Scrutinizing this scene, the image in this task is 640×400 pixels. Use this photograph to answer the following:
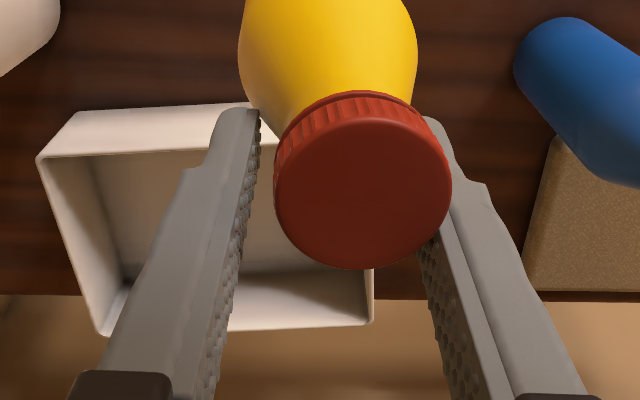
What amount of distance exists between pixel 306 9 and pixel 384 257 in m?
0.071

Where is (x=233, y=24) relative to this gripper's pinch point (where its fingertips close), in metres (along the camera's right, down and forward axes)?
(-0.069, -0.116, 0.270)

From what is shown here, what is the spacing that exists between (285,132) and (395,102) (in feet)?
0.072

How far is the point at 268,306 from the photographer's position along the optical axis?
51.7 centimetres

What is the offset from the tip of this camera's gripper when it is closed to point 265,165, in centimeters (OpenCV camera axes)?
(-5.0, -1.2, 32.7)

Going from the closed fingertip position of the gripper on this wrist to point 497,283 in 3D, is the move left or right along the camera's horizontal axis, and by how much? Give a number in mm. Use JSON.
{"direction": "right", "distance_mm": 28}

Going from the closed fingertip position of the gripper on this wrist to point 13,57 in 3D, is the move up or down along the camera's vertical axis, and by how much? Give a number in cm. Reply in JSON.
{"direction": "up", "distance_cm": 7.3}

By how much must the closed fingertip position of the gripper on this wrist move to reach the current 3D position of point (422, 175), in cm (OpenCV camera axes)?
(1.6, 1.3, -6.2)

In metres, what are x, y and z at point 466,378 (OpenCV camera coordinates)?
(0.023, 0.028, 0.090)

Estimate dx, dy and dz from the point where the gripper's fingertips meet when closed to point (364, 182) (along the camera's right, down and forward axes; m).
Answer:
(0.005, 0.015, -0.062)

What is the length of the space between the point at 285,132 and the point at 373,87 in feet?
0.075

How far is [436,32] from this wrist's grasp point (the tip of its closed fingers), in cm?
30.9

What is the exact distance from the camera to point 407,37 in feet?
0.523

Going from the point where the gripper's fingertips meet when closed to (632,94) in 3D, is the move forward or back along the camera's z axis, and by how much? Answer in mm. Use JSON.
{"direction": "forward", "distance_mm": 149}

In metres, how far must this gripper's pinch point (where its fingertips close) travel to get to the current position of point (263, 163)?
0.331

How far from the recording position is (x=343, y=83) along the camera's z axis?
122 millimetres

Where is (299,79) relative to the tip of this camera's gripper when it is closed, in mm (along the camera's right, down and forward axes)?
(-8, -10, -35)

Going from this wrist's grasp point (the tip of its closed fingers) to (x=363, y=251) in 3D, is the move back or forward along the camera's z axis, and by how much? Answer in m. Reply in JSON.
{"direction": "back", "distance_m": 0.053}

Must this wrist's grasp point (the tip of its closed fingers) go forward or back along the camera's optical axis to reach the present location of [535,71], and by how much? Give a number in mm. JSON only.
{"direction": "forward", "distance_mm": 240}

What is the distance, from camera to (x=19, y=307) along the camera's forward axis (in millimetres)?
861
